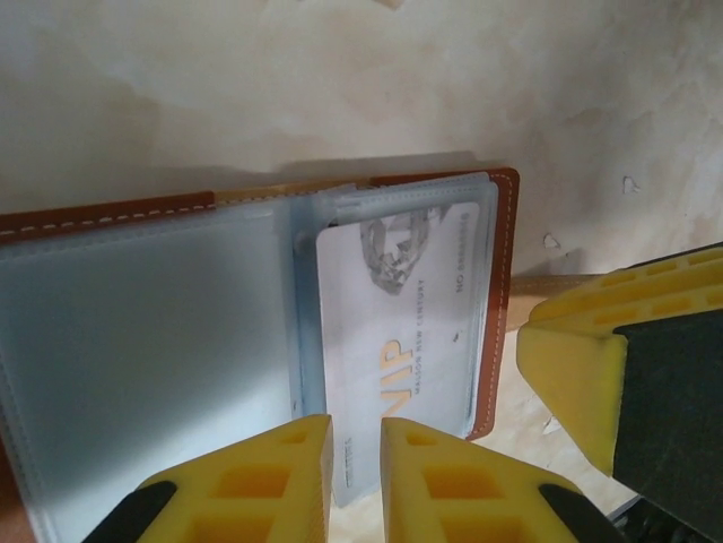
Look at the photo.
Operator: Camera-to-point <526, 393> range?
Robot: 196 millimetres
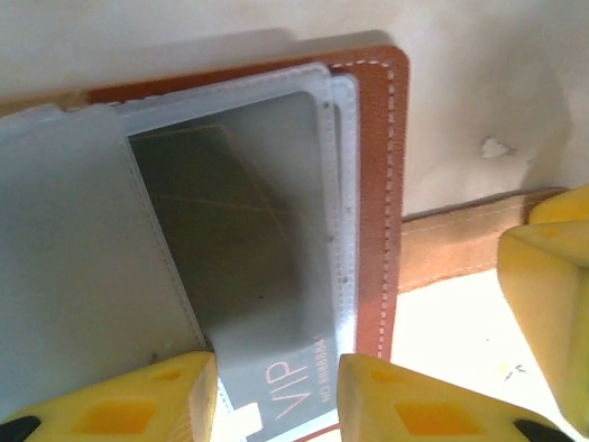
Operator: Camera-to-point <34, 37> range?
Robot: 63 millimetres
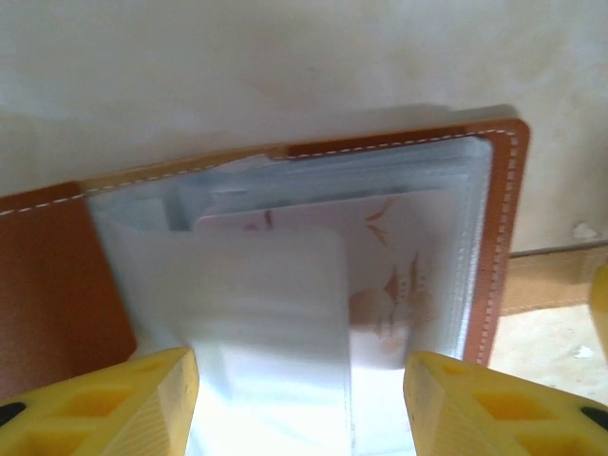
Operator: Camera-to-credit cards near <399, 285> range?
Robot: 94 millimetres
